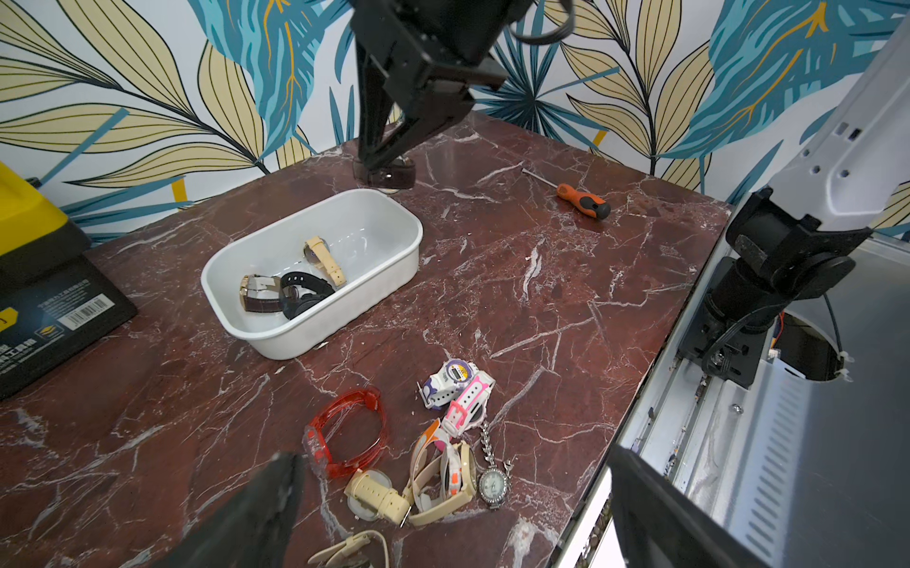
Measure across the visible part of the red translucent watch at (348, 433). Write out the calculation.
Actual span ≈ 7.6 cm
Edges: (307, 450), (386, 419)
Span in the image = √((386 − 307)² + (450 − 419)²) = 85 px
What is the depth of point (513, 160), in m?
0.666
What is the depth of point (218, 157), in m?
0.588
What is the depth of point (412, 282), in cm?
44.3
